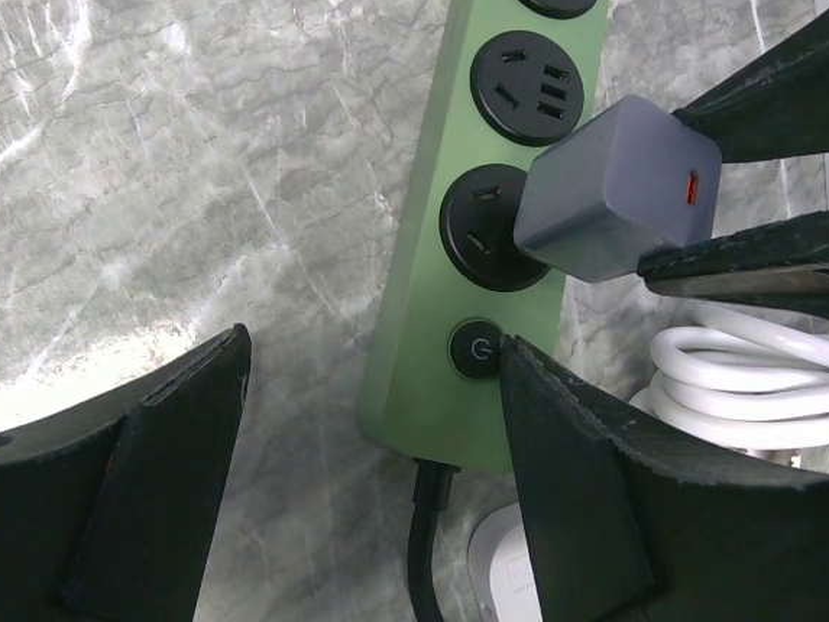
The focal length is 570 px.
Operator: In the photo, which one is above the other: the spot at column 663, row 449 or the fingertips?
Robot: the fingertips
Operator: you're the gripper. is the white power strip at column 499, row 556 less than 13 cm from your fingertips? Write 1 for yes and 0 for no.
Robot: 1
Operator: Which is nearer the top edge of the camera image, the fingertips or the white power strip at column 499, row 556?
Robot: the fingertips
